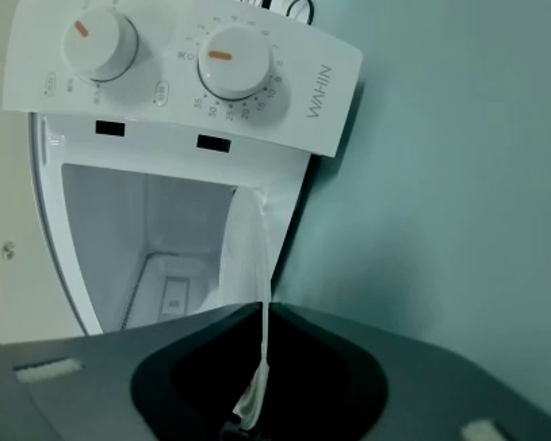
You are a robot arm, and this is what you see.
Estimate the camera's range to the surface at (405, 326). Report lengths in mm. 87
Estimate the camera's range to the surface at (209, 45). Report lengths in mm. 81
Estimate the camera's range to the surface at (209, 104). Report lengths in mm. 102
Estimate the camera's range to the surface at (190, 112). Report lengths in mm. 102
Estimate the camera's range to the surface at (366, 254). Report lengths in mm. 120
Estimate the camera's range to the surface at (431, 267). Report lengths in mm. 79
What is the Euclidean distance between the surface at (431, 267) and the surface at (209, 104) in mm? 140
